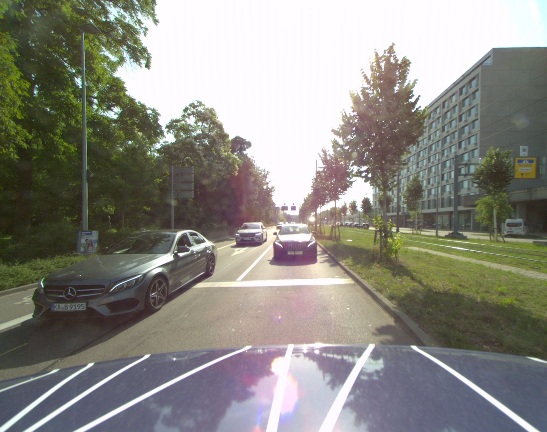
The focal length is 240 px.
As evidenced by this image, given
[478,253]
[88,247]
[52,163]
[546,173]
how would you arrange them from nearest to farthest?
[88,247], [52,163], [478,253], [546,173]

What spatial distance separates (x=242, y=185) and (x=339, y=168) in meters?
16.9

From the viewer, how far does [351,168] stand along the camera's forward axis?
8139 millimetres

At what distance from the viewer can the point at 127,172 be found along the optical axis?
13118 mm

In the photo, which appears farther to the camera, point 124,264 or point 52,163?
point 52,163

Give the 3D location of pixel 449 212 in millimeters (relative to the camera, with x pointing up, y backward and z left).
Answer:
(944, -53401, -41643)

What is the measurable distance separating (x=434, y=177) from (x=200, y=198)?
186ft

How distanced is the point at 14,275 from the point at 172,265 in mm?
4813

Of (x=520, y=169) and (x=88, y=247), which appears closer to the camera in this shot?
(x=88, y=247)

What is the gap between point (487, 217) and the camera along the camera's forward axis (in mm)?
31818

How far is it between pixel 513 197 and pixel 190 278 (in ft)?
158

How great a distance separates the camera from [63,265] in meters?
8.01

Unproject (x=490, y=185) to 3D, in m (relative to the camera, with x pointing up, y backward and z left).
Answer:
(2.26, -16.73, -16.18)

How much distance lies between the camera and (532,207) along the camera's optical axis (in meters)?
40.0

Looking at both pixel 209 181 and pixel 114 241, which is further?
pixel 209 181

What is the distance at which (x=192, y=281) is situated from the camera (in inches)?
244

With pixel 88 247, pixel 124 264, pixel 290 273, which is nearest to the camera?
pixel 124 264

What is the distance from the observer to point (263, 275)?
7545 millimetres

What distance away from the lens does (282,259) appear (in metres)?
9.16

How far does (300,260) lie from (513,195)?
43296 millimetres

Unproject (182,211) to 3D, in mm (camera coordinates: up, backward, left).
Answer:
(375, -22326, 8105)

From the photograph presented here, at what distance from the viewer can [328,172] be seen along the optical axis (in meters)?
17.2

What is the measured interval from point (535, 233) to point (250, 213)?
45.8 m
